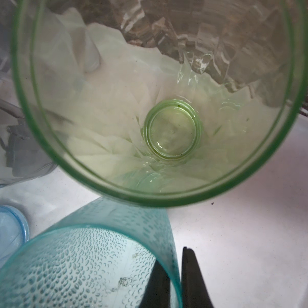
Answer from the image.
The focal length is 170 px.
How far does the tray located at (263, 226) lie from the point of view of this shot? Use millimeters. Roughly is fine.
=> 170 millimetres
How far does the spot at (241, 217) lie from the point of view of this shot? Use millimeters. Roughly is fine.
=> 173 millimetres
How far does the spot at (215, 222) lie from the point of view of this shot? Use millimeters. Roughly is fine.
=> 177 millimetres
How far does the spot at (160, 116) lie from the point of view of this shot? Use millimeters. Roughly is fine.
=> 186 millimetres
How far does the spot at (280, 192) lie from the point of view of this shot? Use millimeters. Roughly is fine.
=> 168 millimetres
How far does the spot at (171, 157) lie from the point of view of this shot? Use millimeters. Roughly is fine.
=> 184 millimetres
